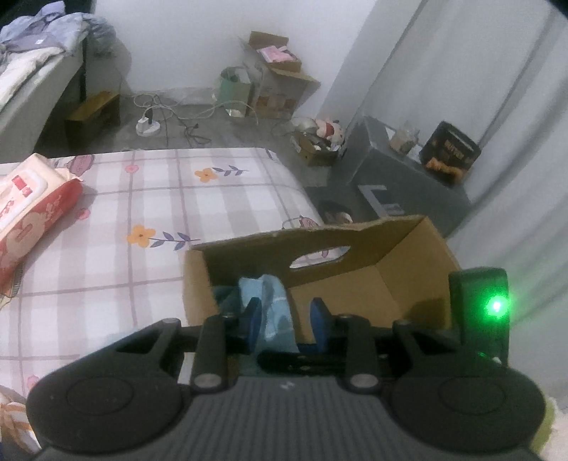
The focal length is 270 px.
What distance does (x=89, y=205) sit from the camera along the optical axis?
0.909ft

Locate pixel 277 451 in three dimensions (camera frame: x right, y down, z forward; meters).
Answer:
(-0.002, 0.039, 0.038)

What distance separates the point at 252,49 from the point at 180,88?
0.520 m

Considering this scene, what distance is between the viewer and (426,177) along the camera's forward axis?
91.4 cm

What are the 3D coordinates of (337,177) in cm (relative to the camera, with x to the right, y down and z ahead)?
(22.0, -28.9, 115.0)

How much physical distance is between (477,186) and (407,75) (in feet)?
2.355

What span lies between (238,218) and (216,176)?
0.088 meters

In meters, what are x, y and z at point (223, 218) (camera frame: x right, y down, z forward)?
(-0.085, -0.031, 0.344)

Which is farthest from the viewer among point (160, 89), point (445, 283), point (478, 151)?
point (160, 89)

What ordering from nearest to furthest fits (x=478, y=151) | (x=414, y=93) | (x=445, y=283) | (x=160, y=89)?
(x=445, y=283) < (x=478, y=151) < (x=414, y=93) < (x=160, y=89)

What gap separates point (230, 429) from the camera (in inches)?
1.68

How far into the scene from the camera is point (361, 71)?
3.954ft

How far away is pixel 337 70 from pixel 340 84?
95mm

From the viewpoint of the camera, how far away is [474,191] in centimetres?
99.4

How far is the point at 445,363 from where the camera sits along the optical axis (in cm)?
6.0

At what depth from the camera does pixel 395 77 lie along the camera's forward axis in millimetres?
1195

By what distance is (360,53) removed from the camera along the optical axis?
109.5 cm

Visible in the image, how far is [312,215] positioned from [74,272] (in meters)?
0.349

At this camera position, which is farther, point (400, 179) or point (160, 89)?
point (160, 89)

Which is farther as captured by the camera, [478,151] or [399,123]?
[399,123]

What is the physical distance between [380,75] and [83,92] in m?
1.789

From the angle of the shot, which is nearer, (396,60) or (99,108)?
(99,108)

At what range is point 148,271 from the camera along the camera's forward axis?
0.262 metres
